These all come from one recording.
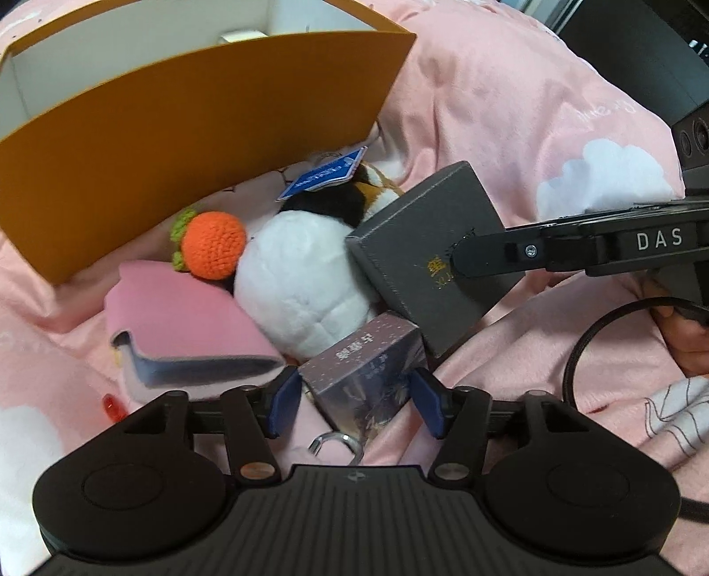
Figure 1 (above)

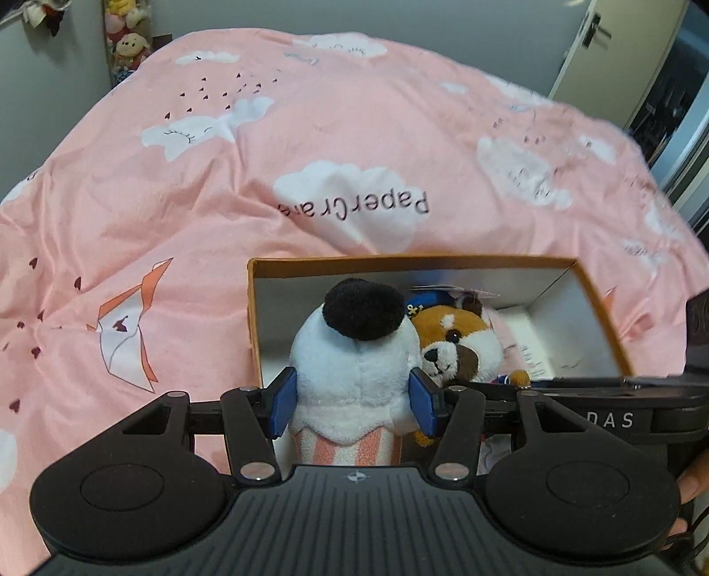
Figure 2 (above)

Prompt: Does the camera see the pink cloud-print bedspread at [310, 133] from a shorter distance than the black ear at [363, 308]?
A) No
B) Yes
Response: A

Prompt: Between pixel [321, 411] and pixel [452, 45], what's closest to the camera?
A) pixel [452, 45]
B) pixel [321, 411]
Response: B

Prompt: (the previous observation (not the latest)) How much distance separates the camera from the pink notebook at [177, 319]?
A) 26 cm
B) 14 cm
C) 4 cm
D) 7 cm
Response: B

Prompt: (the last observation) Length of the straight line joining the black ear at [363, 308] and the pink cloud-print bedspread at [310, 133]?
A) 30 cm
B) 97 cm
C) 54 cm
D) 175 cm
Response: A

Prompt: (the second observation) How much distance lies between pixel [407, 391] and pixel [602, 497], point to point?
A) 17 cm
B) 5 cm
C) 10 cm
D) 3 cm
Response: C

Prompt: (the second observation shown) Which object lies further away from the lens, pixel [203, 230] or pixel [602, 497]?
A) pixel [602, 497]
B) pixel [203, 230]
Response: B

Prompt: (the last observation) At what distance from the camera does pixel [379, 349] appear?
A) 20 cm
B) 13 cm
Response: B

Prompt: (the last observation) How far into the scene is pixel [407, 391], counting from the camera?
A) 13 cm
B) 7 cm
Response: A

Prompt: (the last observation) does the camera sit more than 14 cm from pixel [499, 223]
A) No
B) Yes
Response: B

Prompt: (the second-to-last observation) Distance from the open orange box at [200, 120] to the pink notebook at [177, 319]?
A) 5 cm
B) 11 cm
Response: B

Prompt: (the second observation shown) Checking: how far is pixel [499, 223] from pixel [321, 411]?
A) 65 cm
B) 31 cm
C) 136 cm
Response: B

